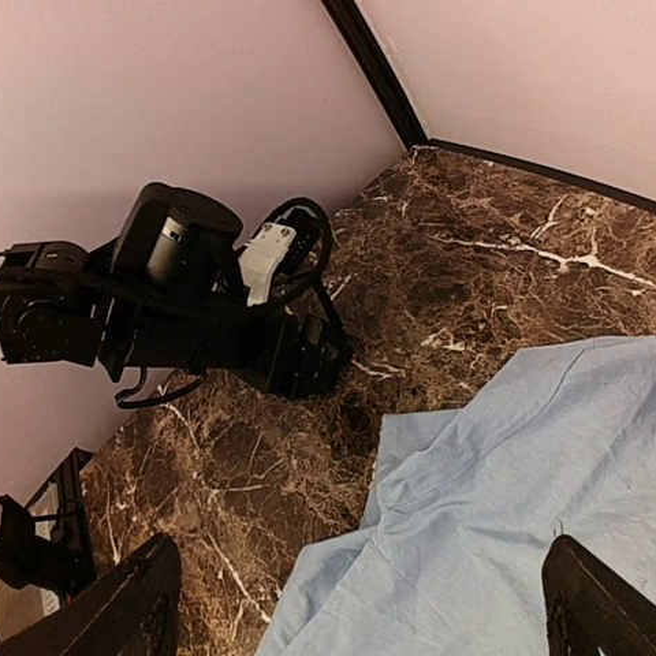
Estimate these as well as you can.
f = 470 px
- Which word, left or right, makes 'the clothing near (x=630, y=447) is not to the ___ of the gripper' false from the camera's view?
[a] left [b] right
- b
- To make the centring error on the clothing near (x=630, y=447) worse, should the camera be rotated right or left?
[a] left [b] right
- a
